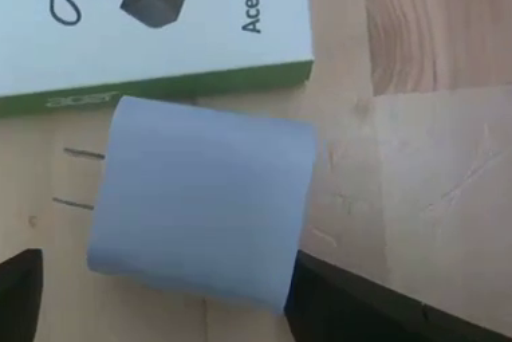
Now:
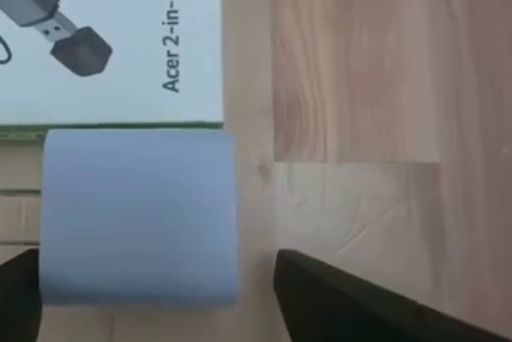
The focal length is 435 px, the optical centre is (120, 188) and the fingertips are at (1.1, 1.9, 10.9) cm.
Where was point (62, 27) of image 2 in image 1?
out of view
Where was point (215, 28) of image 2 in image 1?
out of view
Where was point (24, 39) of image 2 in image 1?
out of view
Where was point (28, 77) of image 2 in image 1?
[99, 35]
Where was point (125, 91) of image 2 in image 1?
[201, 38]
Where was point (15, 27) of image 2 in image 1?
out of view
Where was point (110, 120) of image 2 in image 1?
[187, 70]
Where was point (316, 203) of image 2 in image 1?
[426, 138]
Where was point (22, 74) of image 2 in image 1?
[92, 33]
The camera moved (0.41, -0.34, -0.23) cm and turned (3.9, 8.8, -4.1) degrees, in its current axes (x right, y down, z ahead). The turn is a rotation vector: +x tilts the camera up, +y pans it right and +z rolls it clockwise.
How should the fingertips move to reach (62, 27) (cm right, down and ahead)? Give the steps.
In image 1: out of view, so can't triangulate
Estimated depth: about 11.3 cm
Right of the camera = (x - centre x) * depth / focal length = (62 - 120) * 11.3 / 435 = -1.5 cm
Down from the camera = (y - centre y) * depth / focal length = (27 - 188) * 11.3 / 435 = -4.2 cm
Offset = (right, down, depth) - fingertips = (-1.5, -4.2, 11.3) - (1.1, 1.9, 10.9) = (-2.6, -6.1, 0.4) cm
Is that point where the fingertips would close? no
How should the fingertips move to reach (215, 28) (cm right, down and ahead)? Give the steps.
In image 1: out of view, so can't triangulate
Estimated depth: about 10.9 cm
Right of the camera = (x - centre x) * depth / focal length = (215 - 120) * 10.9 / 435 = 2.4 cm
Down from the camera = (y - centre y) * depth / focal length = (28 - 188) * 10.9 / 435 = -4.0 cm
Offset = (right, down, depth) - fingertips = (2.4, -4.0, 10.9) - (1.1, 1.9, 10.9) = (1.3, -5.9, 0.0) cm
Is that point where the fingertips would close? no
